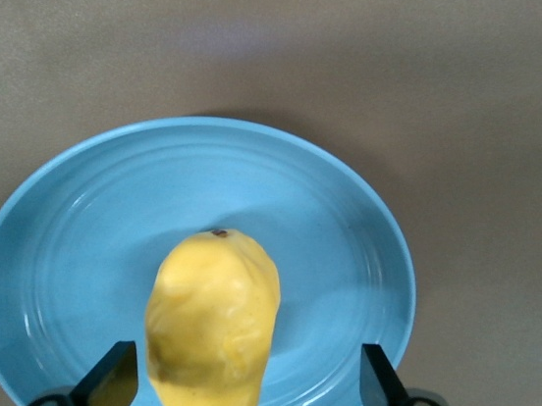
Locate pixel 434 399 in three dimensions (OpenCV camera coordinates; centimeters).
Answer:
(4.6, 5.5, 10.3)

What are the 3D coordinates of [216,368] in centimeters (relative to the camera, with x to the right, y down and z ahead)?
(-2.0, 6.0, 13.6)

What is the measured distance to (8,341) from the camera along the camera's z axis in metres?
0.176

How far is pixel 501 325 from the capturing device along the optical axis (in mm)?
221

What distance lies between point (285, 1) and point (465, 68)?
0.280 feet

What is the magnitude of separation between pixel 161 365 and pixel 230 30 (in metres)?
0.134

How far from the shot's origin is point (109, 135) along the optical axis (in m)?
0.145

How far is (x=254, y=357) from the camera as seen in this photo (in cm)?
14.1

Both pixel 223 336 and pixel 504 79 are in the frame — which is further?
pixel 504 79

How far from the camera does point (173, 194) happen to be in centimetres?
17.3

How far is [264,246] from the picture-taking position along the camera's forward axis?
0.608 ft

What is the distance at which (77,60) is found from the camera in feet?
0.514

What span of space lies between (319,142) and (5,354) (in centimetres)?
17.6

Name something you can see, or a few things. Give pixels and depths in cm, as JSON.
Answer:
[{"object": "potato", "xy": [214, 335], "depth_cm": 13.5}]

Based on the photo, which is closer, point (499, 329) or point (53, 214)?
point (53, 214)

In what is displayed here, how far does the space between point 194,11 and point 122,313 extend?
0.478 ft

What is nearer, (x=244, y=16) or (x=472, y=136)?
(x=244, y=16)

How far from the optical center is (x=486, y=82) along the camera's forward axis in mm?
172
